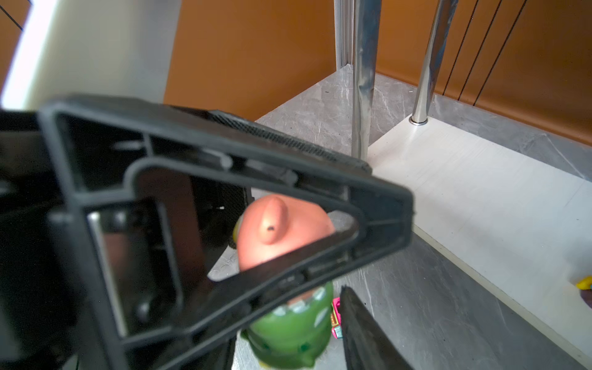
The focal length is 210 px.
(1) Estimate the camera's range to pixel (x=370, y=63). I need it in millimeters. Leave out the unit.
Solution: 225
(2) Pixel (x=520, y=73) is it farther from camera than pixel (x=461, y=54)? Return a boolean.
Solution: false
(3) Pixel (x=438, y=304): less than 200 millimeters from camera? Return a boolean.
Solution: false
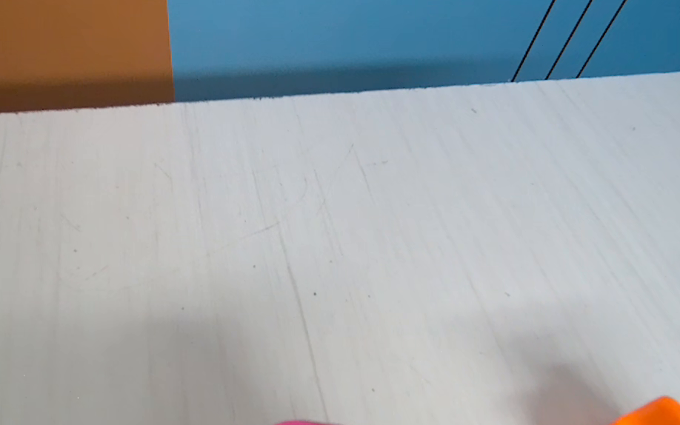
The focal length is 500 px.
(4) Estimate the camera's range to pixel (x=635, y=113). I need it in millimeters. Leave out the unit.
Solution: 236
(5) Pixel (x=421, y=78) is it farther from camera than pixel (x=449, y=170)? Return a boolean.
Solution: true
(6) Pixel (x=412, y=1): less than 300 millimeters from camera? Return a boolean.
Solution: false
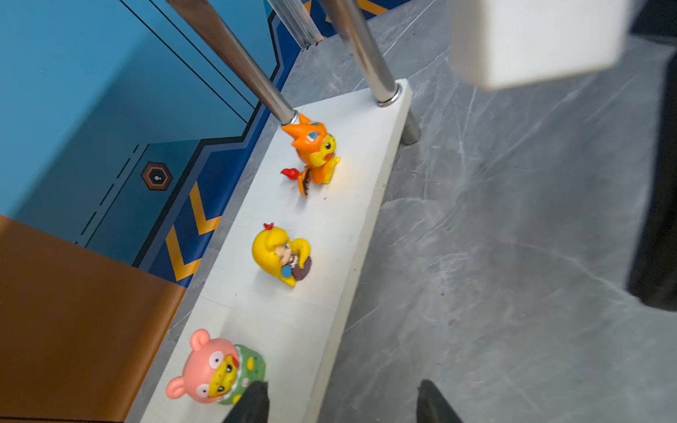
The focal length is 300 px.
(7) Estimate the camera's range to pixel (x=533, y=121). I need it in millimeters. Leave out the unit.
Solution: 299
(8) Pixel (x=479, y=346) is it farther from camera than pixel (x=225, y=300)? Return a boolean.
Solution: false
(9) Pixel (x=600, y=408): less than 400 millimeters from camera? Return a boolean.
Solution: true
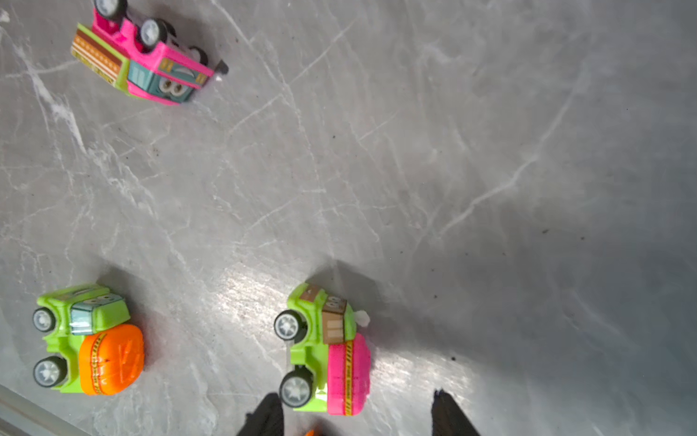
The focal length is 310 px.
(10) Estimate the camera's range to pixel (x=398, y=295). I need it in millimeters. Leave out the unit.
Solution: 143
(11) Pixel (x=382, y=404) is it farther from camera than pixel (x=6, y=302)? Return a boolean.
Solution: false
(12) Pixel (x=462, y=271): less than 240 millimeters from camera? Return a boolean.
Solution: true
